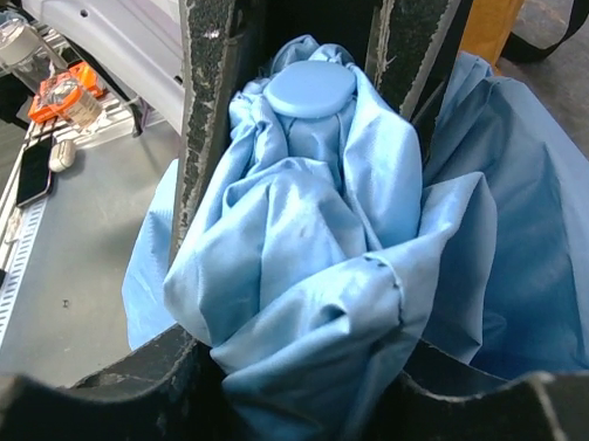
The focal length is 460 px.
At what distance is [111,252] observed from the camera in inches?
25.02

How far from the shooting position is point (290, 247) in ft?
0.224

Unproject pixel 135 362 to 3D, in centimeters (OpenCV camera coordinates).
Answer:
(-2.9, 2.6, 8.2)

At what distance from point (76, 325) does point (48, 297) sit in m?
0.084

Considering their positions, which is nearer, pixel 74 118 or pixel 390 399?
pixel 390 399

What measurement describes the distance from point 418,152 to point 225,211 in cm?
3.3

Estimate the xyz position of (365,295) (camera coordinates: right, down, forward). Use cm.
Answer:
(1.0, 1.1, 6.4)

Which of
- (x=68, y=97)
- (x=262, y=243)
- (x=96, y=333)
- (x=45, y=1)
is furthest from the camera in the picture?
(x=68, y=97)

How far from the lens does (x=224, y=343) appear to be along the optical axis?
0.077 meters

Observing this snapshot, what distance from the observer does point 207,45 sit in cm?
8.7

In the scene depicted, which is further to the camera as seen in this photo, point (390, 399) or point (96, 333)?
point (96, 333)

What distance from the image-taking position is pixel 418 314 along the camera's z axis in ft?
0.221

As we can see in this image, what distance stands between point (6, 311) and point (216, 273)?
2.359 ft

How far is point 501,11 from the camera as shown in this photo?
356 millimetres

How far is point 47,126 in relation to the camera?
2.943ft

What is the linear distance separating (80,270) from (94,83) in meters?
0.385

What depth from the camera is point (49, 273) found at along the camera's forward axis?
66.3cm

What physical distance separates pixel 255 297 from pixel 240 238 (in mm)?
11

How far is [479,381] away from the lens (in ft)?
0.242

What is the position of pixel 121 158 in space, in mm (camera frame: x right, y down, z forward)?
(-284, -101, 753)

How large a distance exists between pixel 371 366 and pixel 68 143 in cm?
85.8

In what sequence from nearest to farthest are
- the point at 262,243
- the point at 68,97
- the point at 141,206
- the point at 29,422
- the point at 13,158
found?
the point at 29,422
the point at 262,243
the point at 141,206
the point at 68,97
the point at 13,158

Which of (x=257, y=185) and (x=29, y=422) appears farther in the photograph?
(x=257, y=185)
